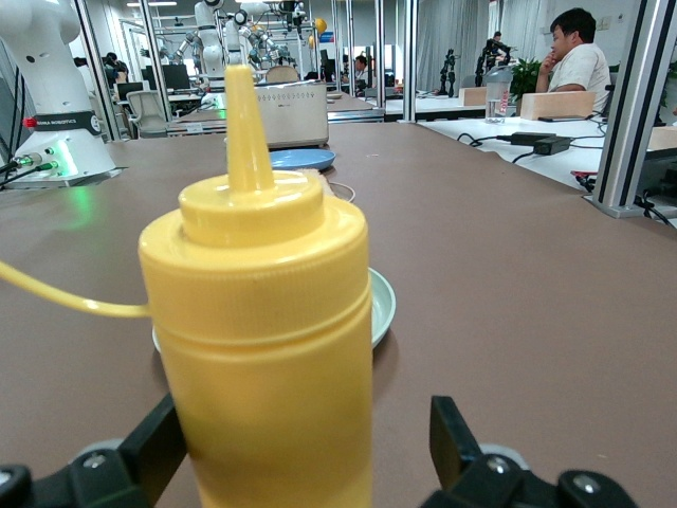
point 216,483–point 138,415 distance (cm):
19
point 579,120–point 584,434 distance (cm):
157
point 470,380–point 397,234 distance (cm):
29
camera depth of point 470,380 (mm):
286
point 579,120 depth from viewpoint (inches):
59
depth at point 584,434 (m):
0.24
